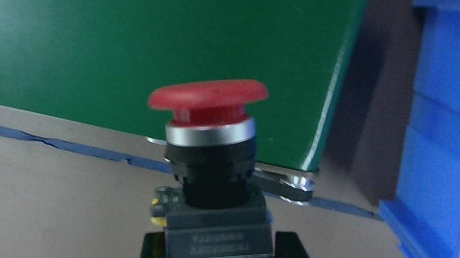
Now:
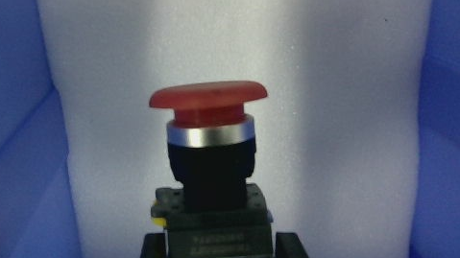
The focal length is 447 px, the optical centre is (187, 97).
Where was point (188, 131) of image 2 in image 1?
moved
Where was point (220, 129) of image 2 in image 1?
moved
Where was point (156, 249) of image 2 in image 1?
on the gripper
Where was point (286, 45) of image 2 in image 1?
out of view
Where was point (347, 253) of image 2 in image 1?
out of view
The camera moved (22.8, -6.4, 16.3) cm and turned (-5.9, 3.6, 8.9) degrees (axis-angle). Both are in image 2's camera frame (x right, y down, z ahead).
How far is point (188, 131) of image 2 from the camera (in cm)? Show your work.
Match in image 1: it moved, so can't triangulate
Depth ~ 14.5 cm
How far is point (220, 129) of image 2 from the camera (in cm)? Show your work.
Match in image 1: it moved, so can't triangulate
Depth ~ 14.4 cm
